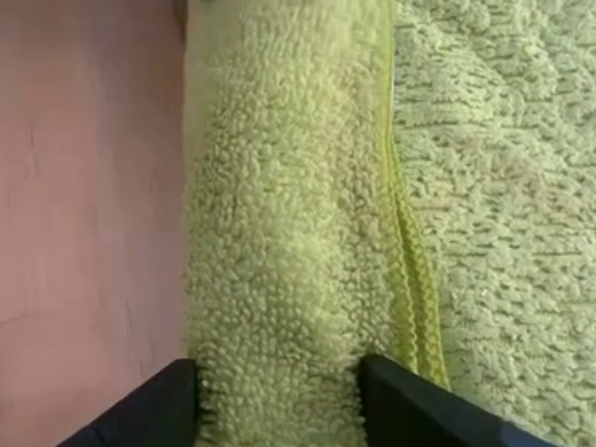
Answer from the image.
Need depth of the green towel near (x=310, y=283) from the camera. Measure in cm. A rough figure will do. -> 11 cm.
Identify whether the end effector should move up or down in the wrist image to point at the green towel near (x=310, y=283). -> Up.
